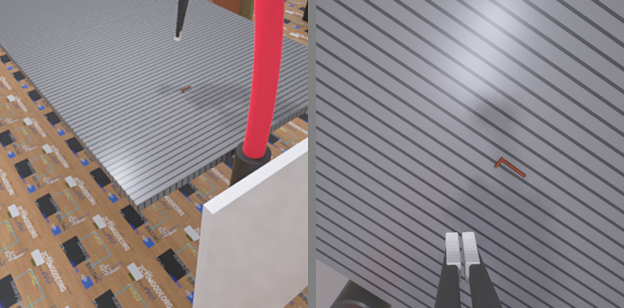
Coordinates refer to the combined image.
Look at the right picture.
lateral offset of the hex key @ (x=509, y=165) from the gripper fingers?
A: right by 7.7 cm
B: left by 7.7 cm
A
tcp to the hex key @ (x=509, y=165) along the approach axis, how far
A: 8.4 cm
B: 18.2 cm
B
